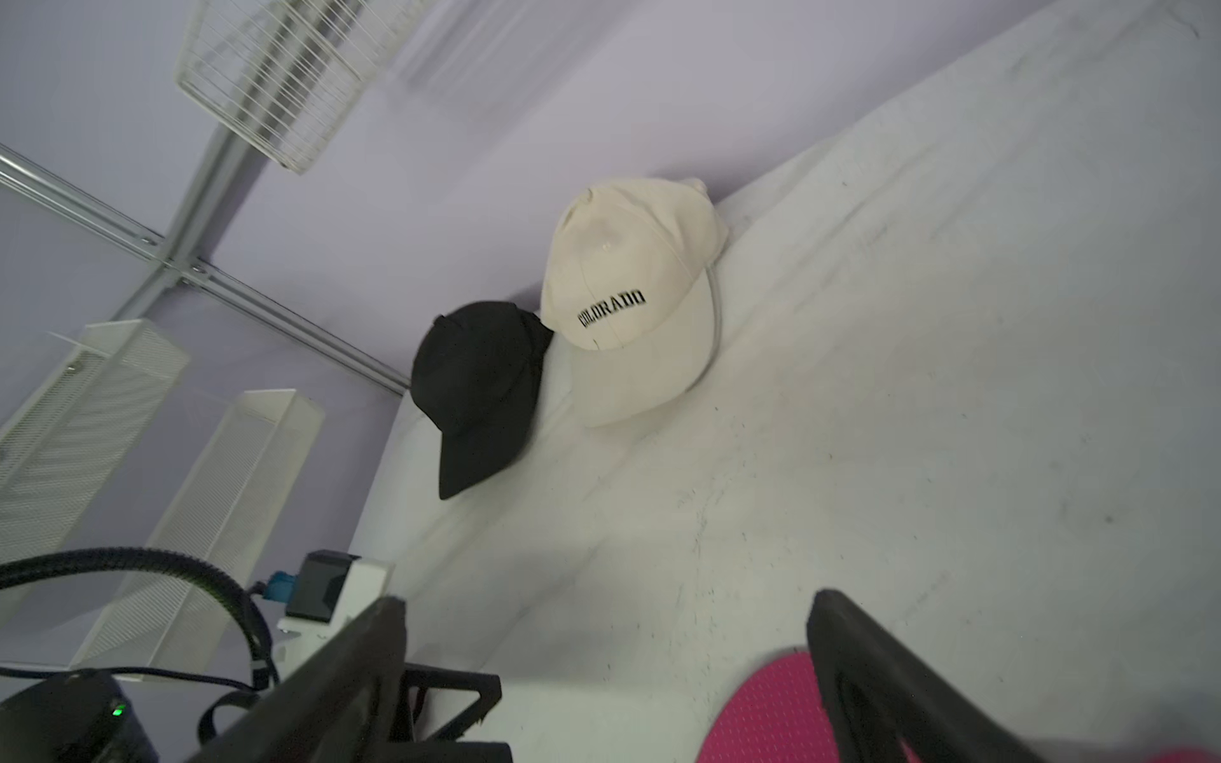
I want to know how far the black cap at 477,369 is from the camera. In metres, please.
0.511m.
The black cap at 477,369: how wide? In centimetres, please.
16.1cm.
